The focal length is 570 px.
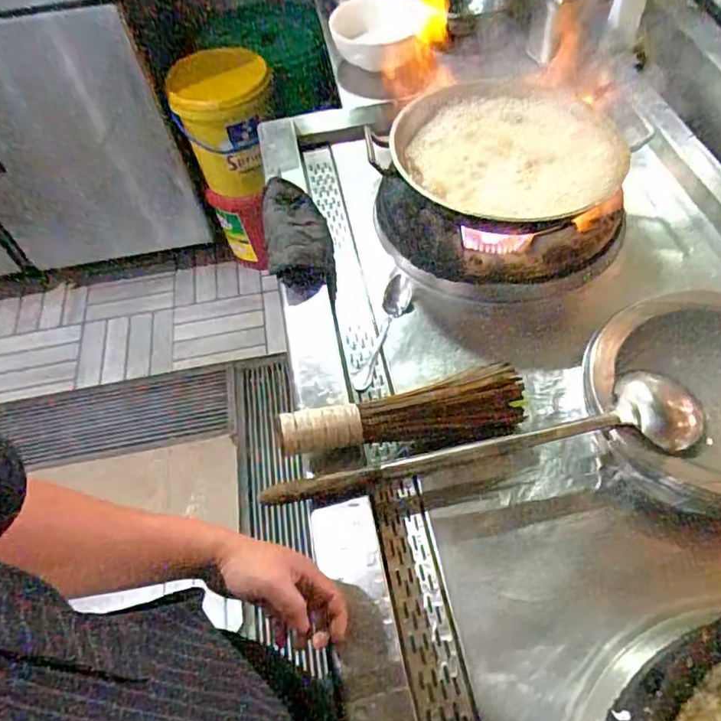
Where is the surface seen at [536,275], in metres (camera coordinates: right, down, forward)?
(0.262, -0.124, 0.835)

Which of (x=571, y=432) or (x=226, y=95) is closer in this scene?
(x=571, y=432)

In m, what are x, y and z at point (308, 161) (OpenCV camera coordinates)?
(-0.100, -0.387, 1.139)

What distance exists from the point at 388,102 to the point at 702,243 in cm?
63.9

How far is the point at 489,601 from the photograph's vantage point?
0.587m

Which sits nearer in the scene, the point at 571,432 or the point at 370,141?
the point at 571,432

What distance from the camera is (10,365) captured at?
6.923 ft

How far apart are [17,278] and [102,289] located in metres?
0.313

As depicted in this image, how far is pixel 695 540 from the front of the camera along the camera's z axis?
1.962 ft

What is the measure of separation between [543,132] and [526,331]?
334 mm

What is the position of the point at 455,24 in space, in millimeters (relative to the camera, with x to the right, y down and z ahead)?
(183, -637, 1107)

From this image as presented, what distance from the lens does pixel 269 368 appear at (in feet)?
5.734

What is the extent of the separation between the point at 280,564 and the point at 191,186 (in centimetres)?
167.2

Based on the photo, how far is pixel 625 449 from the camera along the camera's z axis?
65.3 cm

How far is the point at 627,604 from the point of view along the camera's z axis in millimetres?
575

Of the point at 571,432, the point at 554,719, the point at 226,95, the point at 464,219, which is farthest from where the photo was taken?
the point at 226,95

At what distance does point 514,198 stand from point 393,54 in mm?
556

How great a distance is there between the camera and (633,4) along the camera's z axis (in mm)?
1120

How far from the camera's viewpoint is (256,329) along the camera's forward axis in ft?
6.277

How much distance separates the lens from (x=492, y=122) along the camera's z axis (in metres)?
0.975

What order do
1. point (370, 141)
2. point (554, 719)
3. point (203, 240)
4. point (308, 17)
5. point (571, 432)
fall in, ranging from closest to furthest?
1. point (554, 719)
2. point (571, 432)
3. point (370, 141)
4. point (308, 17)
5. point (203, 240)

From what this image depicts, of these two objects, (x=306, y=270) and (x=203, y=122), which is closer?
(x=306, y=270)

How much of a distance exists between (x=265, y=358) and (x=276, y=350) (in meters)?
0.046
